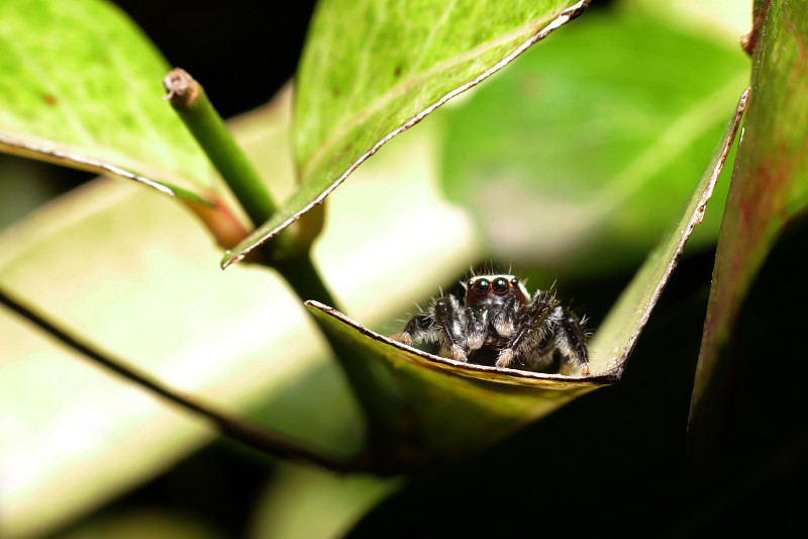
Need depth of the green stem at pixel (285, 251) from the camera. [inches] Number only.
2.6
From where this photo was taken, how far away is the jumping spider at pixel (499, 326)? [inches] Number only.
2.8
